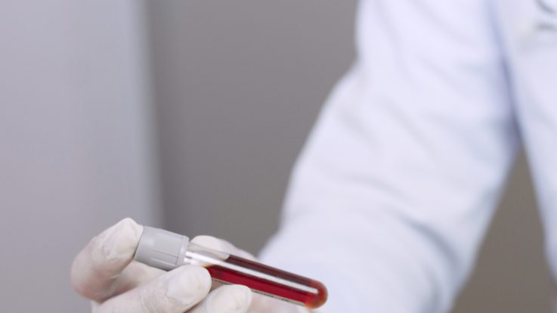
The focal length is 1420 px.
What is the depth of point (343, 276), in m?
0.954
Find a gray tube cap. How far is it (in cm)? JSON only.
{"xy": [161, 249], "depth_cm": 73.1}
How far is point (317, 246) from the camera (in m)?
0.983
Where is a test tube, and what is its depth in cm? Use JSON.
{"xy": [227, 268], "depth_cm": 74.3}
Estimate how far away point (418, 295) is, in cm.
104.7
